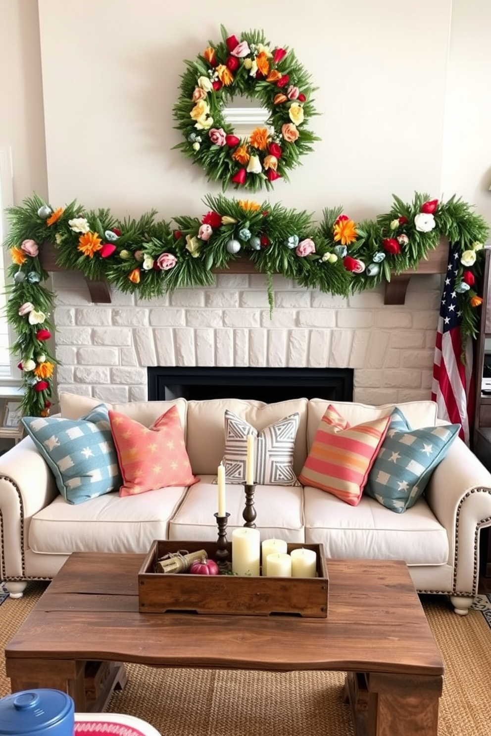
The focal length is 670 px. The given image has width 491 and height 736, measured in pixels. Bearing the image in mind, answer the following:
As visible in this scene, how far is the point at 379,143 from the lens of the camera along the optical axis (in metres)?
3.33

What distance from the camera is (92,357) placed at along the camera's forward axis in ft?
12.0

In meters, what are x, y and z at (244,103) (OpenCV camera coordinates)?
(0.00, -1.31, 3.32)

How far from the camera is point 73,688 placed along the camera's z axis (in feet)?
5.79

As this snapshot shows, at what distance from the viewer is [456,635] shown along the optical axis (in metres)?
2.53

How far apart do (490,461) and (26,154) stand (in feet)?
9.39

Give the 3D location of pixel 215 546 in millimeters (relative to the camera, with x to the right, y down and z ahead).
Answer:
(-93, 558, 2090)

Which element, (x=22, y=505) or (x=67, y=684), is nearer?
(x=67, y=684)

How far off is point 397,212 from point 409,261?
24cm

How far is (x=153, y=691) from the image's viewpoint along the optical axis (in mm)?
2234

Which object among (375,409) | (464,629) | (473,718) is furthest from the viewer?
(375,409)

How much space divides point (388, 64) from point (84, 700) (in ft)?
9.87

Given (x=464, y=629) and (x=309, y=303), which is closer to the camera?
(x=464, y=629)

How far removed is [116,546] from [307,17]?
8.55 feet

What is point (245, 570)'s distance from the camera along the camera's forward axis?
6.48 ft

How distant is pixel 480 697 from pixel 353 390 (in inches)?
67.8

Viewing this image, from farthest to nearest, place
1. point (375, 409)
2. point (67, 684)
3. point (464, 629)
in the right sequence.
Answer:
point (375, 409)
point (464, 629)
point (67, 684)

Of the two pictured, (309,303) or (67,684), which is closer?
(67,684)

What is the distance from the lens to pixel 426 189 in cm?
336

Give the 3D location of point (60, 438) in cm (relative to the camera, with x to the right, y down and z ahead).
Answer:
(-79, 30, 287)

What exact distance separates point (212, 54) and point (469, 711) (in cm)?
295

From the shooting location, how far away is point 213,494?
9.42ft

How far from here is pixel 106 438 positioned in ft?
9.75
